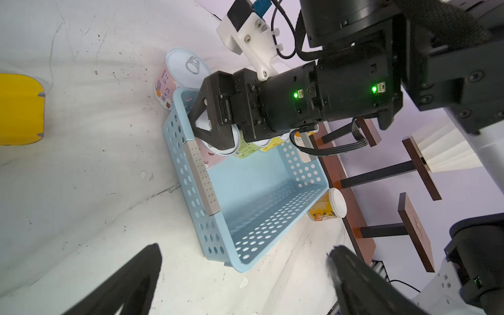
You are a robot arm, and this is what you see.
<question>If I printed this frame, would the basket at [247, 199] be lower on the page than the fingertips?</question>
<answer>No.</answer>
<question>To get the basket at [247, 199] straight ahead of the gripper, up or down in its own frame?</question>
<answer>Down.</answer>
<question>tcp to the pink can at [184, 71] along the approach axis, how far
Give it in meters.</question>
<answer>Roughly 0.220 meters.</answer>
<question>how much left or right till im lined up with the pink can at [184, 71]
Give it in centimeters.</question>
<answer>Left by 9.2 centimeters.</answer>
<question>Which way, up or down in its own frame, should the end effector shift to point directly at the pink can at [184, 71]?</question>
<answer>Up.</answer>
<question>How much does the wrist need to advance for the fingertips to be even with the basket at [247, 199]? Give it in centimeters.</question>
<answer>Roughly 19.6 centimeters.</answer>
